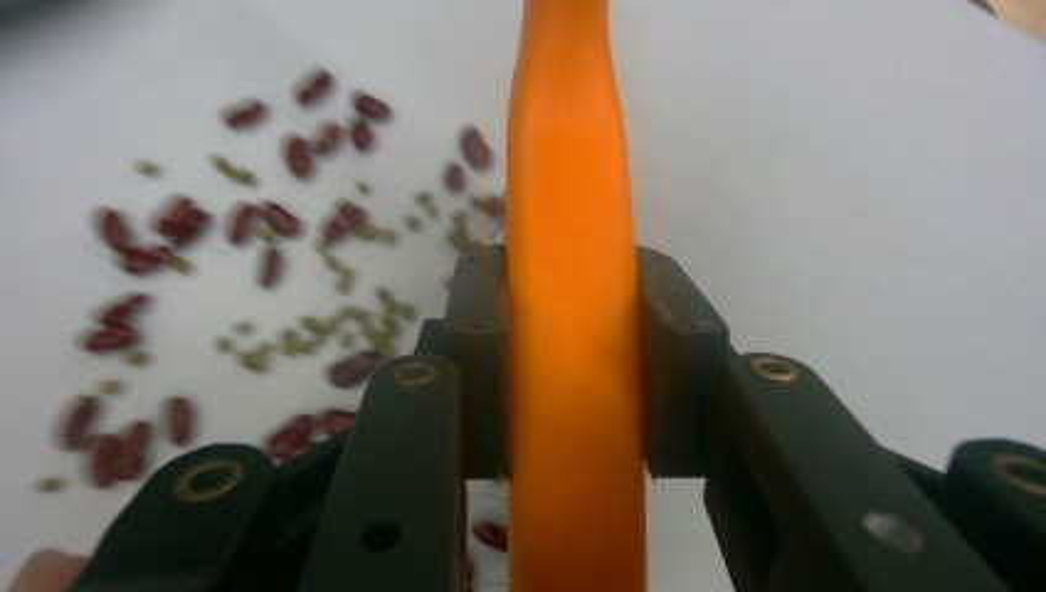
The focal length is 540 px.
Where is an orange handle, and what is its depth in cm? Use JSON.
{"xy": [576, 408], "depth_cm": 8.3}
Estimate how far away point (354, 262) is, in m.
0.181
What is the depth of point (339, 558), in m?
0.047
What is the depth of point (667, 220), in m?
0.198
